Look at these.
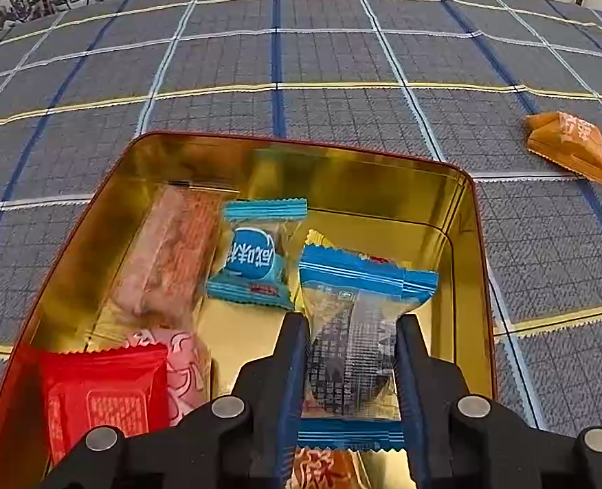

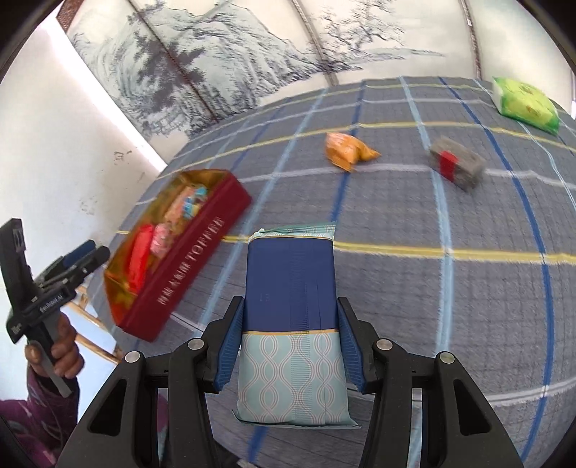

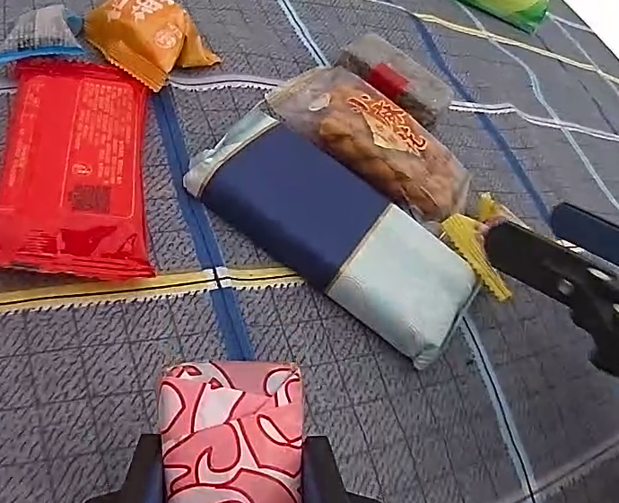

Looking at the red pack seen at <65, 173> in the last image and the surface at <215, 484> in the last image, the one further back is the red pack seen at <65, 173> in the last image.
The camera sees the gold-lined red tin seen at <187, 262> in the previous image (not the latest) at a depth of 23.4 cm.
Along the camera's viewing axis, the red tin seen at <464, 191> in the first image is 19.1 cm out.
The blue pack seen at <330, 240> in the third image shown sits 20.5 cm from the camera.
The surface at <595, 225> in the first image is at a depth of 23.1 cm.
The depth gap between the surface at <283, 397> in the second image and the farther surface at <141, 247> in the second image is 20.8 cm.
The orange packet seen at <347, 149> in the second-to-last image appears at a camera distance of 22.3 cm.
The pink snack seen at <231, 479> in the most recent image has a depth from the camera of 10.4 cm.
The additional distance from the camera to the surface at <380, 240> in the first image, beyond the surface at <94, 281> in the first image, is 4.0 cm.
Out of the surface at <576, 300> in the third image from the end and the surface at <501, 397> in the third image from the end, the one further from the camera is the surface at <576, 300> in the third image from the end.
